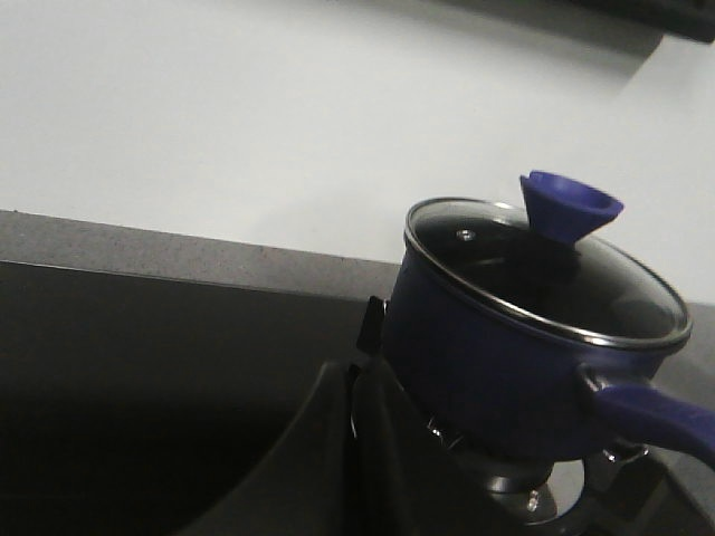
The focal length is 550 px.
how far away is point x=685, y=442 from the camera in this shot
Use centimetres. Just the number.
21.0
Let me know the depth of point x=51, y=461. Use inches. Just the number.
12.1
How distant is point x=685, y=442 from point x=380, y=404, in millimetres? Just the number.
175
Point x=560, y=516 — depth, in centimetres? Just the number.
34.6
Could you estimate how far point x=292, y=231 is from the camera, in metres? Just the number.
0.591
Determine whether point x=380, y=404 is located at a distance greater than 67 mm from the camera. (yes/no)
yes
